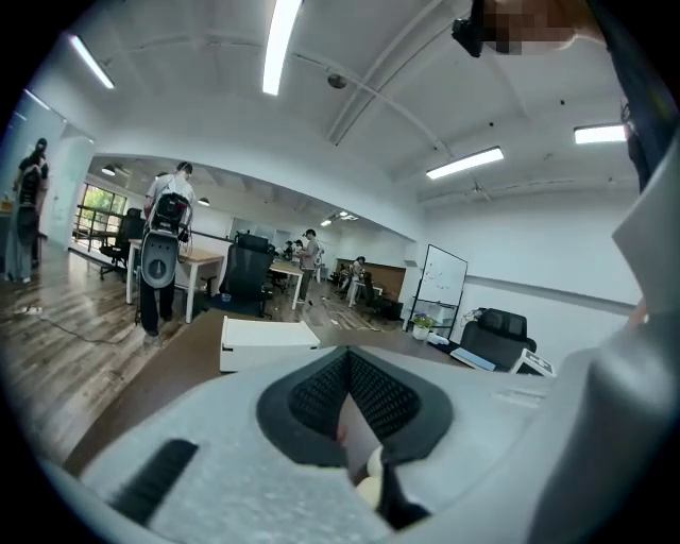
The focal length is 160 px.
the surface at <272, 258> vs the surface at <239, 159> farther:
The surface at <239, 159>
the surface at <275, 334> observed depth:
0.40 m
the surface at <270, 167> range from camera:
2.38 m
the surface at <394, 194> depth value:
3.49 m
